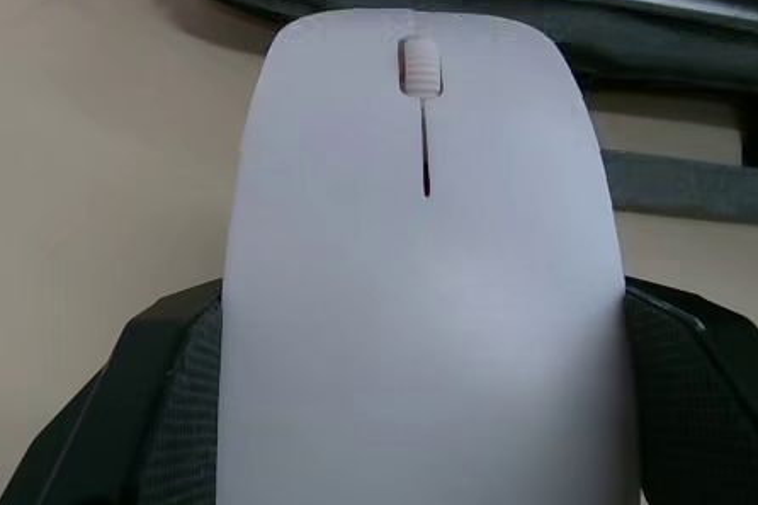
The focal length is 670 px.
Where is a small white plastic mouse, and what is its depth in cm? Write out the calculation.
Pixel: (427, 429)
Opposite edges: (223, 325), (622, 325)
Apparent size = 622 - 223 = 399 px
Physical size ~ 5.1 cm
Distance = focal length * physical size / apparent size = 670 * 5.1 / 399 = 8.6 cm
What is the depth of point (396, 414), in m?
0.080
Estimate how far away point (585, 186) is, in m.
0.094
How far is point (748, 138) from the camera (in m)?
0.245
